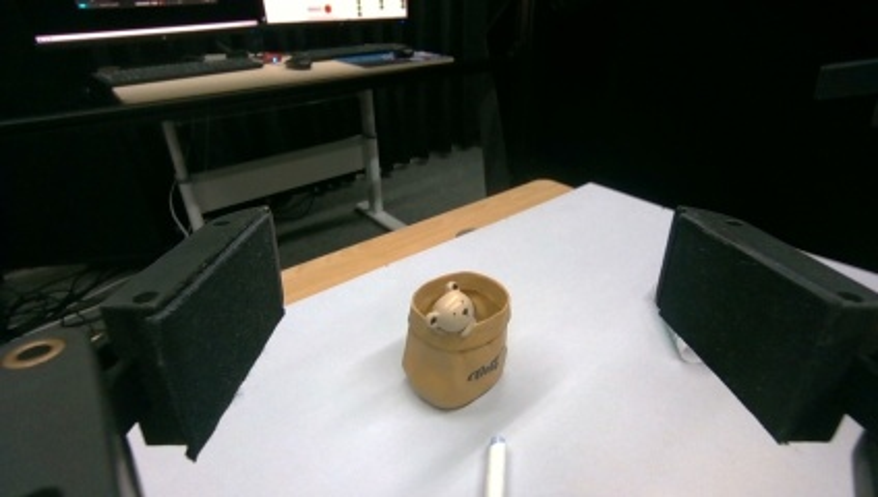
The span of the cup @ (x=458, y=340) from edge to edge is 7.8 cm.
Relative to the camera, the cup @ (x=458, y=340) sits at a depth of 31.4 cm.
